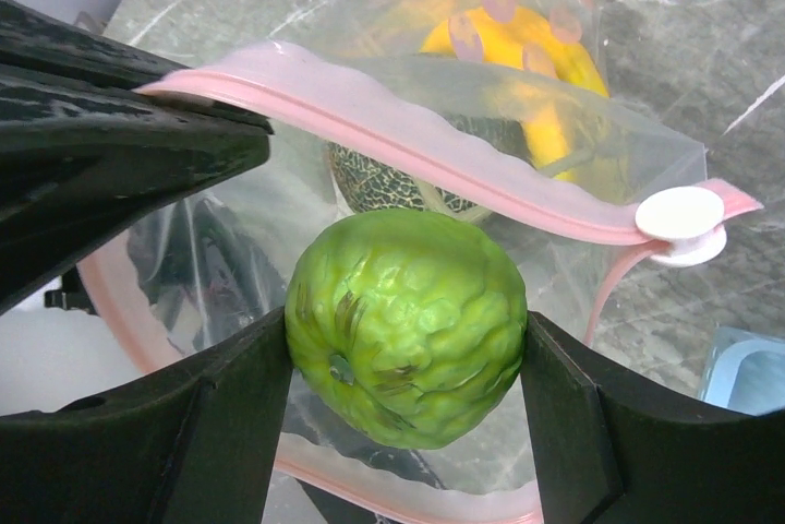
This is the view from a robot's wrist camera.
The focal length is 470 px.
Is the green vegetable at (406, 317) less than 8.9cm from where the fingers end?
yes
